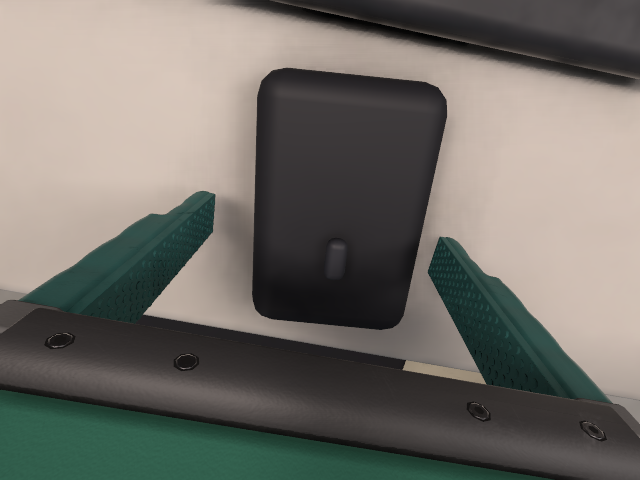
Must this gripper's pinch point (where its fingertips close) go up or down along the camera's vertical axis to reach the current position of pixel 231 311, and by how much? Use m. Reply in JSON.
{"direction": "down", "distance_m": 0.055}

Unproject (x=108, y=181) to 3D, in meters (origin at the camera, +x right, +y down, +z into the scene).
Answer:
(-0.132, -0.036, 0.224)

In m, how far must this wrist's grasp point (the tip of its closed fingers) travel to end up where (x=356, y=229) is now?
0.020

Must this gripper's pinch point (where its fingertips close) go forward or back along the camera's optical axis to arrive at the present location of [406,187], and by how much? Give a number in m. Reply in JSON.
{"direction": "back", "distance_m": 0.019}

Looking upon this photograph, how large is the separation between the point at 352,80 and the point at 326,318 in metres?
0.136

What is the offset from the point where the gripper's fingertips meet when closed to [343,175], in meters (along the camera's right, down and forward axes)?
(0.009, -0.030, -0.021)

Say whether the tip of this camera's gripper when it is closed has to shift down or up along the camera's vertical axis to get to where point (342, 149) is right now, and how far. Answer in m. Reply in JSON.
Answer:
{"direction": "up", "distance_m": 0.043}

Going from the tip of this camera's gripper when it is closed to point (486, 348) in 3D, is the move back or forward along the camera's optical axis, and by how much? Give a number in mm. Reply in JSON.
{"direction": "back", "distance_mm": 71}

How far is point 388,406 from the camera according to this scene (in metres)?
0.069

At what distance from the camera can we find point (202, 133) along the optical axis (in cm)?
21.1

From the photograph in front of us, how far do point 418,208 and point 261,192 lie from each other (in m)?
0.086

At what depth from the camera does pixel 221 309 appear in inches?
10.13

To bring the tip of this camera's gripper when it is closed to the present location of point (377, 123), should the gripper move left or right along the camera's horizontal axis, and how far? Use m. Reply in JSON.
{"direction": "right", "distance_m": 0.025}

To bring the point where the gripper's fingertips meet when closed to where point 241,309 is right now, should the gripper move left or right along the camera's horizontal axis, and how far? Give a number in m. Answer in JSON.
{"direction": "left", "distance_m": 0.059}

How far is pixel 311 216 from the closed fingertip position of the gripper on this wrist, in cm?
1.7

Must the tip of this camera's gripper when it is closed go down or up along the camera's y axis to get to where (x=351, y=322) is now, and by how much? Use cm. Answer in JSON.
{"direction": "down", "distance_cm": 5.5}

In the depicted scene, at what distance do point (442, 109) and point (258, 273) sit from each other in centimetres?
13.5

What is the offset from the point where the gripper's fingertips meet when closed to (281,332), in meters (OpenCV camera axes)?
(-0.031, 0.071, 0.056)

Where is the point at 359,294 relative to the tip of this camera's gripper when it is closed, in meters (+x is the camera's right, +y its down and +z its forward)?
(0.021, 0.036, 0.006)

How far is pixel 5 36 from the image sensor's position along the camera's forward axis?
0.195m
